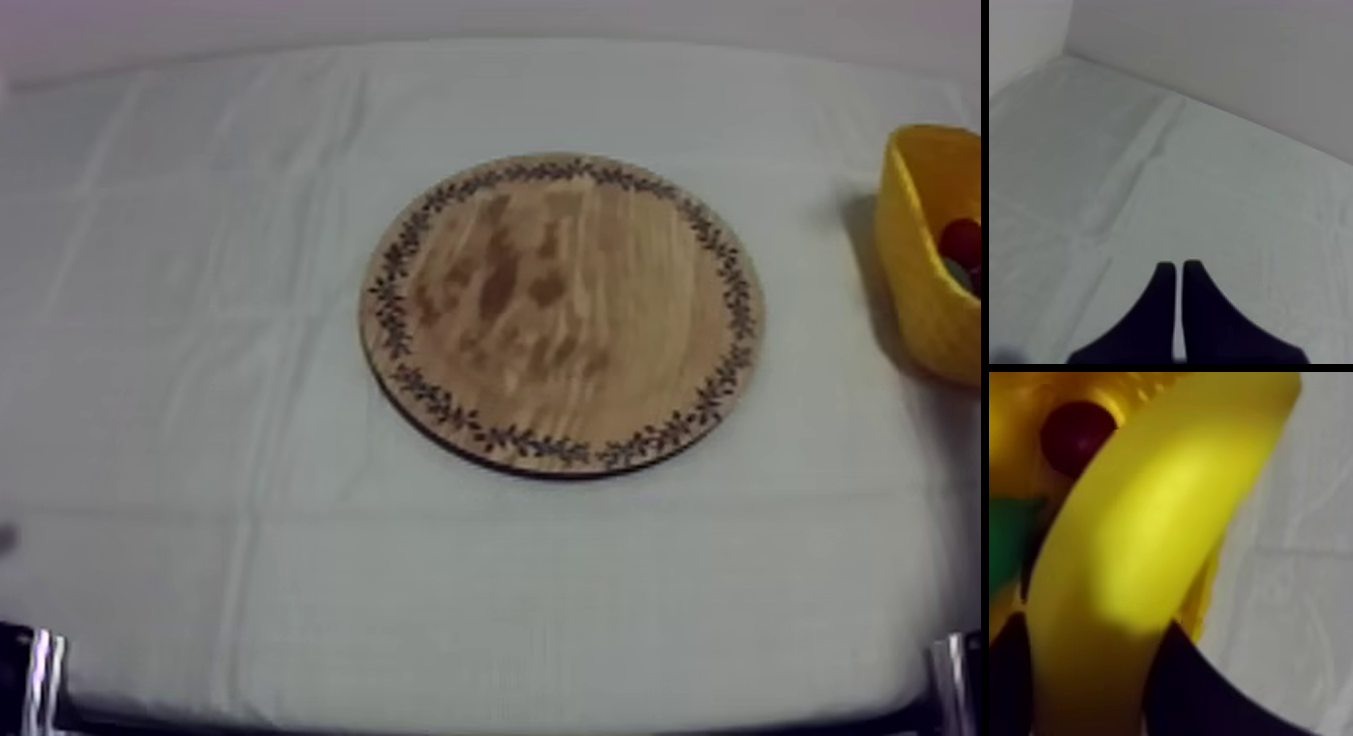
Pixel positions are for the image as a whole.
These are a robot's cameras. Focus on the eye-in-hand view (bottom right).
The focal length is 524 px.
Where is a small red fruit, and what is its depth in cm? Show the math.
Pixel: (1075, 434)
Edges: (1049, 464), (1096, 405)
Span in the image = √((1096 − 1049)² + (464 − 405)²) = 75 px
Real span ≈ 4.4 cm
Depth = focal length × real span / span in the image = 524 × 4.4 / 75 = 30.7 cm
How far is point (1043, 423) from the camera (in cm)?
32.1
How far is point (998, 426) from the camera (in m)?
0.316
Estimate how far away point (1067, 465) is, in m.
0.300
